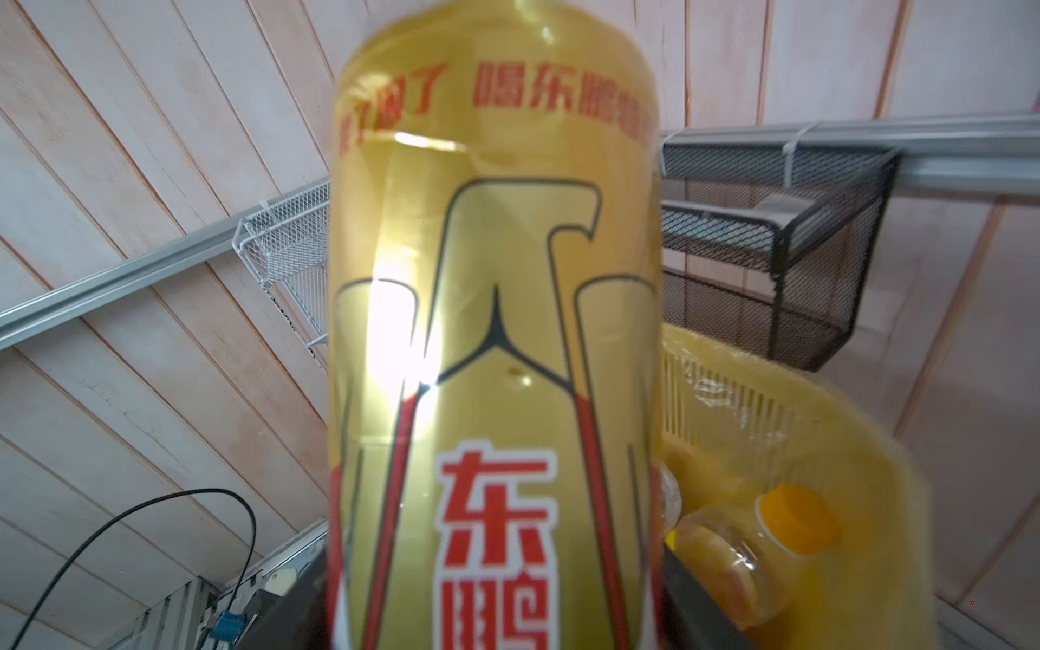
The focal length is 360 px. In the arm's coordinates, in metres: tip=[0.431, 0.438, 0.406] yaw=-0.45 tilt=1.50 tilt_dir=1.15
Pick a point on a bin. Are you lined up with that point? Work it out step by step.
Bin: at (732, 394)
Going straight down, the gripper lands at: (490, 525)
Offset right in the picture ≈ 0.128 m
Offset up in the picture ≈ 0.119 m
Picture right, in the arm's axes = (cos(yaw), sin(yaw)) = (cos(-0.45), sin(-0.45)) = (0.900, -0.435)
Picture up, in the arm's axes = (-sin(yaw), cos(yaw)) = (0.435, 0.900)
Move = offset right · picture right + offset up · picture up = 0.128 · (0.900, -0.435) + 0.119 · (0.435, 0.900) = (0.167, 0.051) m
Target = tip + move = (0.431, 0.438) + (0.167, 0.051) = (0.598, 0.489) m
Distance to move = √(0.167² + 0.051²) = 0.175 m
Lined up (within 0.02 m)? 0.175 ≥ 0.02, so no
